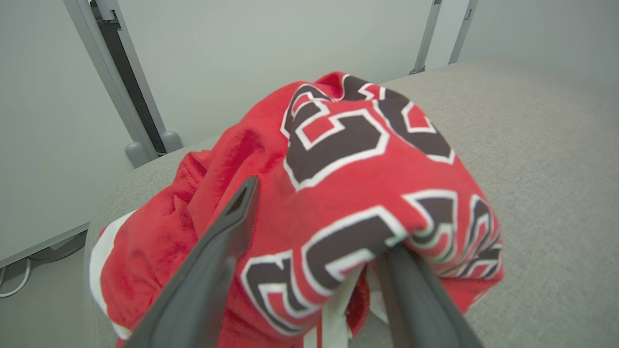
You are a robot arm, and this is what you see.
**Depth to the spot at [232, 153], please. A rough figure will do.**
roughly 12 cm

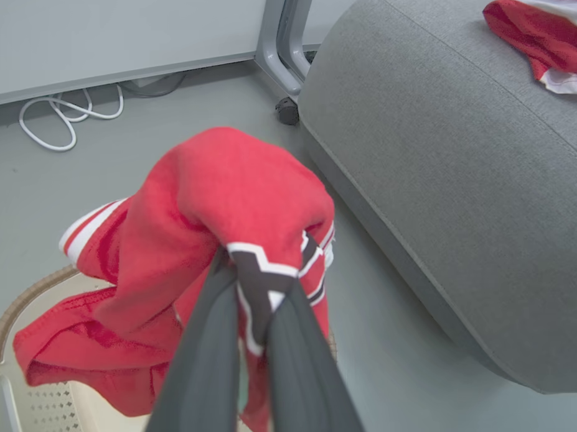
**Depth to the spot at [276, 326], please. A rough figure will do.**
roughly 6 cm

